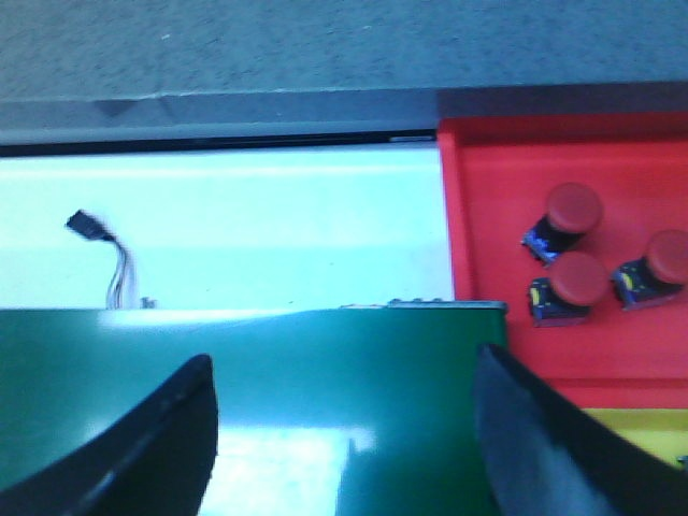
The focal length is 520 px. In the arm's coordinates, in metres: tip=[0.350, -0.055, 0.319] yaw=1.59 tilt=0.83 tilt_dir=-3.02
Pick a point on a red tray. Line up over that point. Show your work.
Red tray: at (625, 359)
Going straight down, the gripper lands at: (397, 466)
Offset right in the picture ~ 0.167 m
Offset up in the picture ~ 0.070 m
Picture right, in the arm's axes = (cos(yaw), sin(yaw)) = (cos(1.59), sin(1.59)) = (-0.019, 1.000)
Picture up, in the arm's axes = (-sin(yaw), cos(yaw)) = (-1.000, -0.019)
Move = offset right * picture right + offset up * picture up = 0.167 * (-0.019, 1.000) + 0.070 * (-1.000, -0.019) = (-0.073, 0.166) m
New position = tip + move = (0.350, -0.055) + (-0.073, 0.166) = (0.277, 0.111) m
Length of the move = sqrt((-0.073)**2 + 0.166**2) = 0.181 m
Lined up before moving (within 0.02 m)? 0.181 >= 0.02, so no
